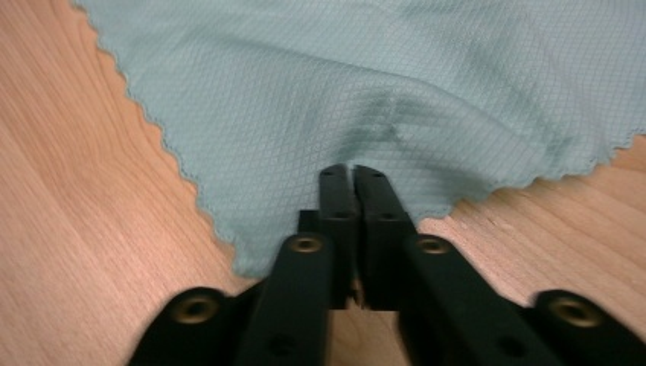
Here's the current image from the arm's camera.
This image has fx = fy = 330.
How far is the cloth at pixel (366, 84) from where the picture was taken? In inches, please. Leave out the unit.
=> 4.4
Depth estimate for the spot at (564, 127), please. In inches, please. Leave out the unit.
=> 4.4
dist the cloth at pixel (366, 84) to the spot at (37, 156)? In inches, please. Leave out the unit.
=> 4.7
